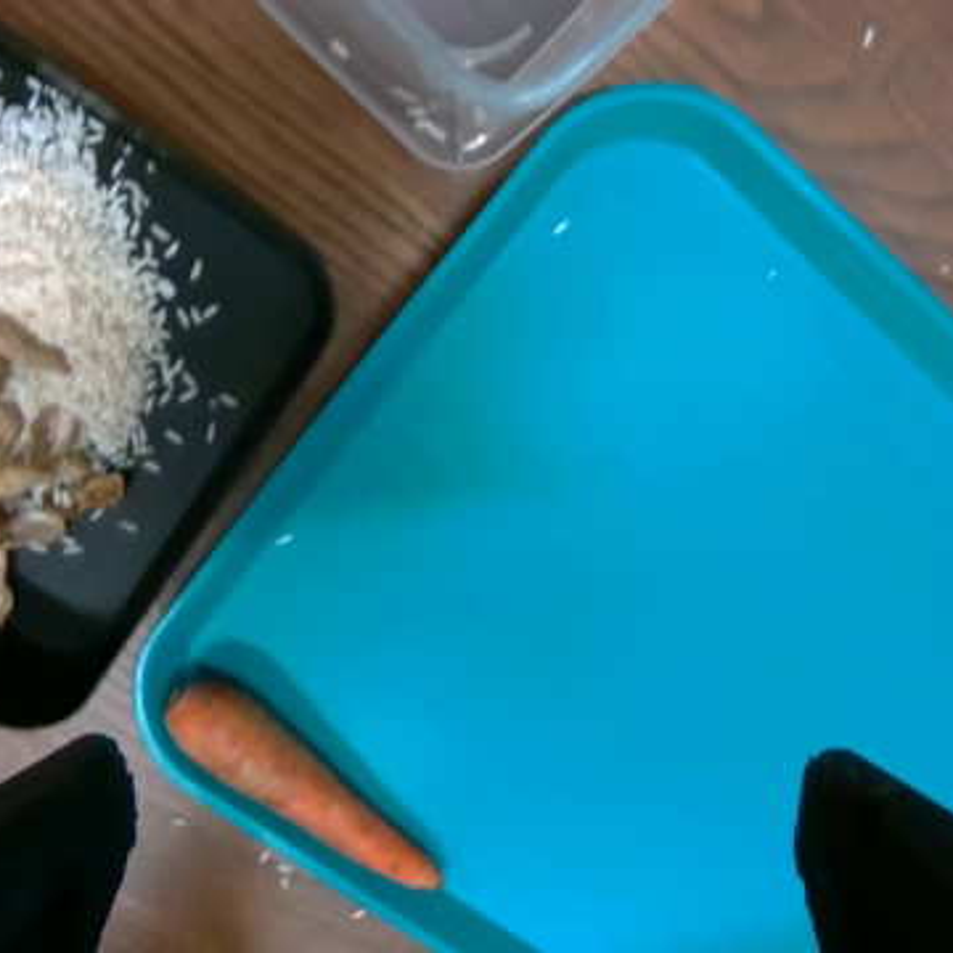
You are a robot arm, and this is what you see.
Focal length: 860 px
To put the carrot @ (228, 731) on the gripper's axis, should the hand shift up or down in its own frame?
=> down
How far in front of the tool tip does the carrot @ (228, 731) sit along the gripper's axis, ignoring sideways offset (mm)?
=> 155 millimeters
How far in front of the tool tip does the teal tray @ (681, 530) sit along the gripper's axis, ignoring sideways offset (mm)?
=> 205 millimeters
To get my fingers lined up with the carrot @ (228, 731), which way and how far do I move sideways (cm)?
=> 8.2 centimeters left
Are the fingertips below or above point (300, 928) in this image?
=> above
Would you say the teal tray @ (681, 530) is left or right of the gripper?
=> right
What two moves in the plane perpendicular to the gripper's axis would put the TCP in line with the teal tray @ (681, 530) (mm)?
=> 79 millimeters right and 84 millimeters down
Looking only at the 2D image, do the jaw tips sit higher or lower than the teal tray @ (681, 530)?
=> lower
